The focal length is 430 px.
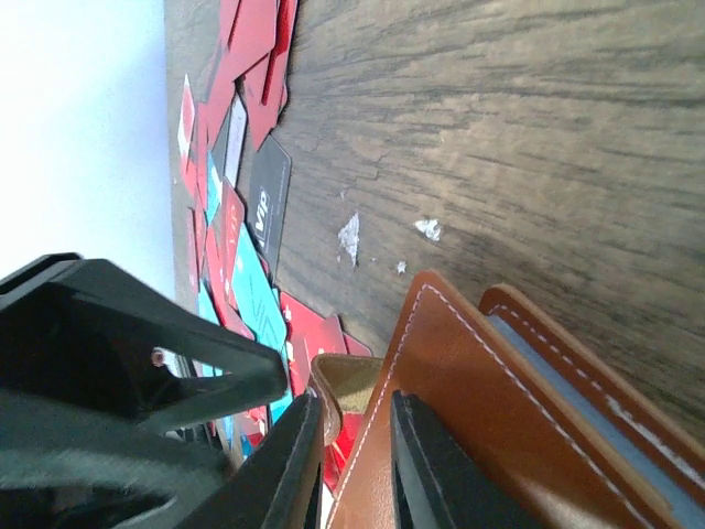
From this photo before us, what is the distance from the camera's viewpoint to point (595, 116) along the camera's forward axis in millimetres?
70

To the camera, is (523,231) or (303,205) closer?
(523,231)

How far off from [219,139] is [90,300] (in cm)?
19.3

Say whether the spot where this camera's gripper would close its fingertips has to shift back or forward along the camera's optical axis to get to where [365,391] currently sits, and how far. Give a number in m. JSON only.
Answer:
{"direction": "forward", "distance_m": 0.025}

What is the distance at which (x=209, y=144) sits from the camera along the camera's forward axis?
32.9 centimetres

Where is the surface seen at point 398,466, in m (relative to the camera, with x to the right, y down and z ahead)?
(0.009, 0.039, 0.083)

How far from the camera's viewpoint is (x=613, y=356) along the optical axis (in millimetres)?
70

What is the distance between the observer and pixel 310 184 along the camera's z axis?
173 millimetres

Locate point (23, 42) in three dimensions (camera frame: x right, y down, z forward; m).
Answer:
(-0.391, -0.266, 0.510)

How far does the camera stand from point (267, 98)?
20.6 centimetres

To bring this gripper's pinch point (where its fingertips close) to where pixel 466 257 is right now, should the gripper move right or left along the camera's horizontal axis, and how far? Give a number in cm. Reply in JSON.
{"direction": "right", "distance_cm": 2.5}

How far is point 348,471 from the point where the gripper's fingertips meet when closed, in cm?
3.6

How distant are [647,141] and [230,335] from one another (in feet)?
0.367

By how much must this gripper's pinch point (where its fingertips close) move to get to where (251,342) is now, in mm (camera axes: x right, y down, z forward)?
(-31, -11, 35)

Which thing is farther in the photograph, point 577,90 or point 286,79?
point 286,79

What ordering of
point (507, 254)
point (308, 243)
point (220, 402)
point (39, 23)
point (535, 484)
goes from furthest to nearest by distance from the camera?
point (39, 23), point (308, 243), point (220, 402), point (507, 254), point (535, 484)

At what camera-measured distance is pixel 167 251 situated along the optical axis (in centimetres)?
66.4

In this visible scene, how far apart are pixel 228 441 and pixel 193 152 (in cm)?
26.2

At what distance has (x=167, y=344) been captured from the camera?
5.27 inches

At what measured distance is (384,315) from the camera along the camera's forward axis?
0.131 metres

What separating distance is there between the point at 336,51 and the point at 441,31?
0.055m

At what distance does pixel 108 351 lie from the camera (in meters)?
0.140

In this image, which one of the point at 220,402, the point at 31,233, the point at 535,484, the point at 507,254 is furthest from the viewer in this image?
the point at 31,233

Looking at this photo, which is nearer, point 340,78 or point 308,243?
point 340,78

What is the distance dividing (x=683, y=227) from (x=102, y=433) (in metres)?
0.115

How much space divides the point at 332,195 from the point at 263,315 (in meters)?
0.100

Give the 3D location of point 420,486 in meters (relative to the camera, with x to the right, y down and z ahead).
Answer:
(0.010, 0.033, 0.063)
